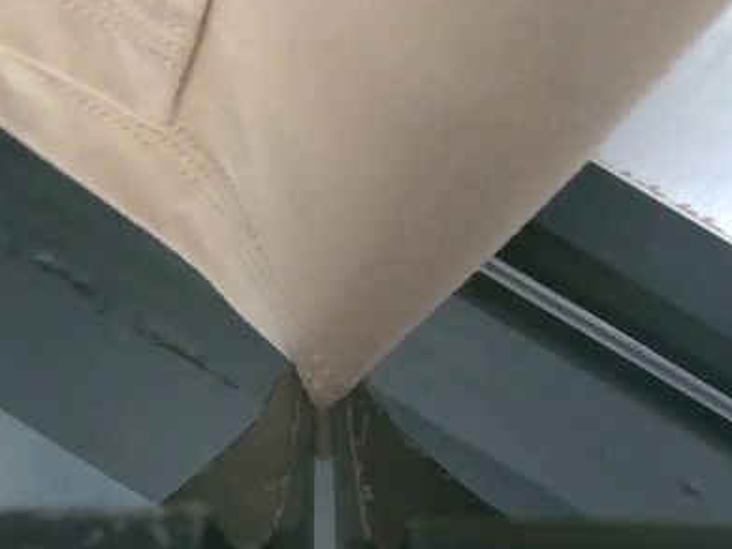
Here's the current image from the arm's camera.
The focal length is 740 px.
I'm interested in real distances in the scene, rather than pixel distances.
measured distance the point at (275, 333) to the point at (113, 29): 0.066 metres
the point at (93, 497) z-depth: 0.238 metres
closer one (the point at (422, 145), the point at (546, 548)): the point at (546, 548)
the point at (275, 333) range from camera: 0.136 metres
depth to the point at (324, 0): 0.125 metres
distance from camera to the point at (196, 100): 0.140 metres
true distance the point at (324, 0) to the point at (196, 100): 0.032 metres
